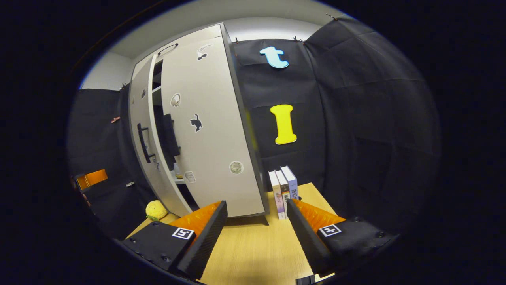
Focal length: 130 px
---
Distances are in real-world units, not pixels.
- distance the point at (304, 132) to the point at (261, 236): 782 millimeters
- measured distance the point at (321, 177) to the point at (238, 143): 940 millimeters
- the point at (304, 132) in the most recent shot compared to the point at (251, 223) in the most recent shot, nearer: the point at (251, 223) in the most recent shot
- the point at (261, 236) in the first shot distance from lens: 407 millimeters
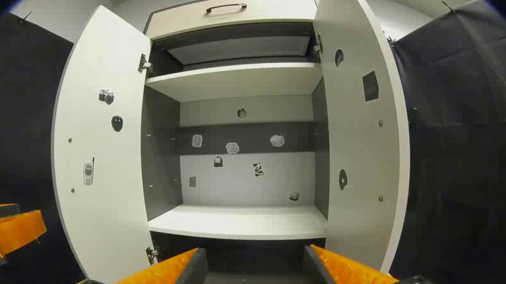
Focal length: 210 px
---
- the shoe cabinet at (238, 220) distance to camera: 522 millimeters
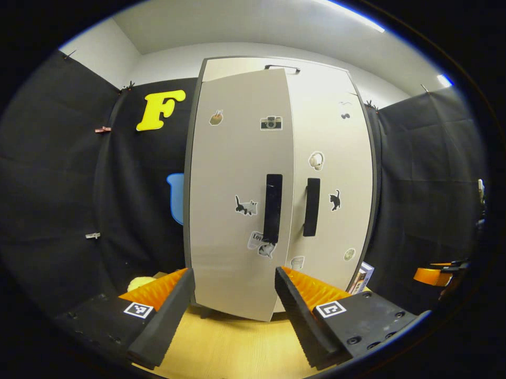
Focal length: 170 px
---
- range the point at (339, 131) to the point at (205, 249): 462 millimeters
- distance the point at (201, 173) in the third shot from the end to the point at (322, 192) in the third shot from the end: 1137 millimeters
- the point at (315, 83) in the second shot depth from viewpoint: 591 millimeters
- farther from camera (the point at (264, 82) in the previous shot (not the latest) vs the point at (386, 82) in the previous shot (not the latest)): the point at (264, 82) in the previous shot (not the latest)
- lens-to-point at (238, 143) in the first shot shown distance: 377 millimeters
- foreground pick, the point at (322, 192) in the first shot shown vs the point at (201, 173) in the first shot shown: the point at (201, 173) in the first shot shown
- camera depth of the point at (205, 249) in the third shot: 369 millimeters
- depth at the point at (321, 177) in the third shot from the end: 968 millimeters
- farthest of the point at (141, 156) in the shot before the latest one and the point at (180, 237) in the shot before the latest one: the point at (180, 237) in the shot before the latest one
